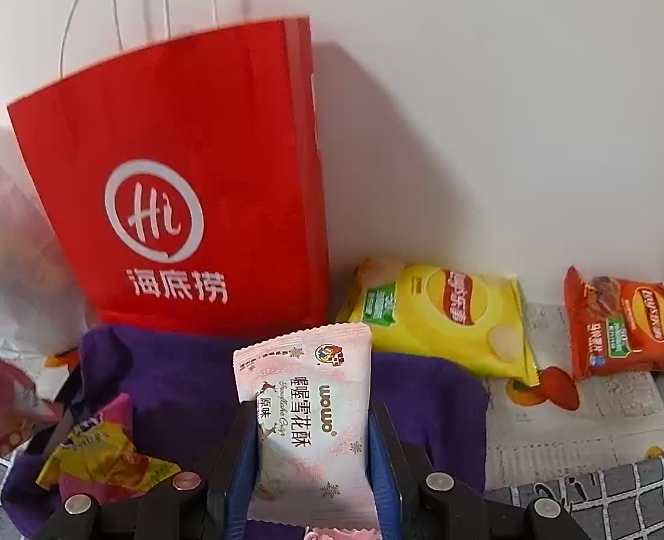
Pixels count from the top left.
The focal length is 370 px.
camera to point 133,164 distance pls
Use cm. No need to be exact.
I'd say 21 cm.

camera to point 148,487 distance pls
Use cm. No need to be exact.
I'd say 19 cm.

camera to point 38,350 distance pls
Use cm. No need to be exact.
I'd say 30 cm.

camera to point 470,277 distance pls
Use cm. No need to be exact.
I'd say 34 cm.

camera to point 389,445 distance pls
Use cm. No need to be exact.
I'd say 9 cm.

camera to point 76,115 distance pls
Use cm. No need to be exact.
I'd say 18 cm.

